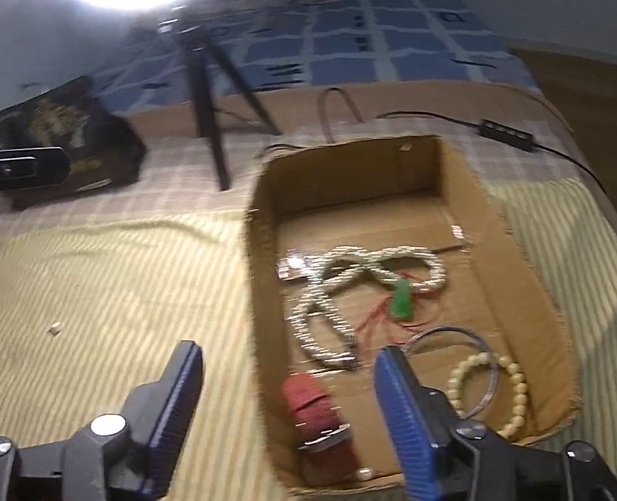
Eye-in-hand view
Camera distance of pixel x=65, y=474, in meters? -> 0.057 m
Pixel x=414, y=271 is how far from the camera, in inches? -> 12.1 in
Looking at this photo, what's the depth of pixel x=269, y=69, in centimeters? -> 66.4 cm
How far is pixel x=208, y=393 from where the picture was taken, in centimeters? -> 26.6 cm
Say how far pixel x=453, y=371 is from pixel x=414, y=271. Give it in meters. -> 0.090 m
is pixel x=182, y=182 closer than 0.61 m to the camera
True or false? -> true
